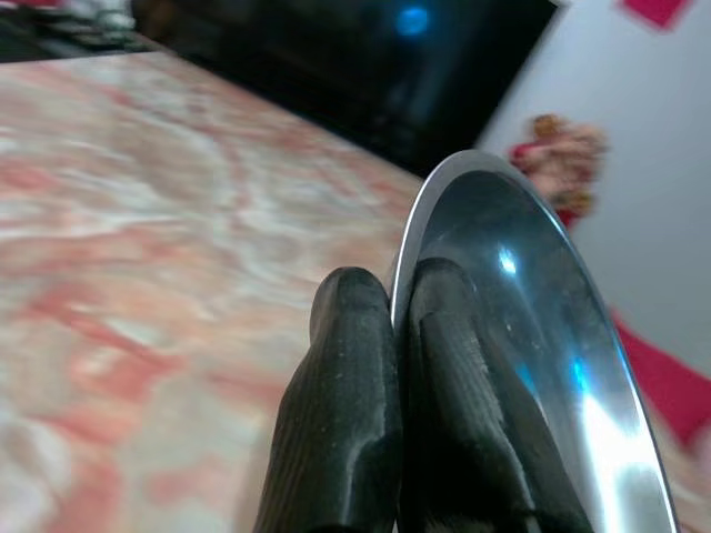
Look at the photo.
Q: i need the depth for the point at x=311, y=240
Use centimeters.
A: Roughly 49 cm.
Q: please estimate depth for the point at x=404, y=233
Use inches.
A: About 4 in from the camera.
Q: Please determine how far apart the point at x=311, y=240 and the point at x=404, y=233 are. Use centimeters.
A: Estimated: 40 cm.
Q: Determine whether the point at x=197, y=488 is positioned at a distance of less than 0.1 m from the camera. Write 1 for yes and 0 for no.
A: 0
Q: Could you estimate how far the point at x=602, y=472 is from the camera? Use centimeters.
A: About 20 cm from the camera.
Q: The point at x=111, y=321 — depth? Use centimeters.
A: Estimated at 28 cm.
